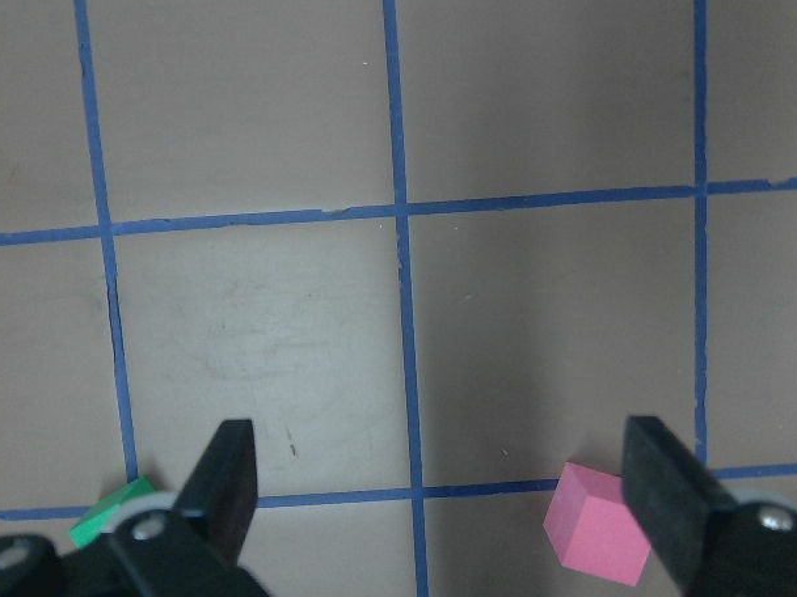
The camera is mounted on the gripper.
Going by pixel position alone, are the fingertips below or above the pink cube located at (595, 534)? above
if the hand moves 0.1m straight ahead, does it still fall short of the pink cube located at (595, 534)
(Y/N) Y
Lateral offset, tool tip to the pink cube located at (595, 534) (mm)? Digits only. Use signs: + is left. -132
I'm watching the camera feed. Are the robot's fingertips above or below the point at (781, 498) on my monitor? above
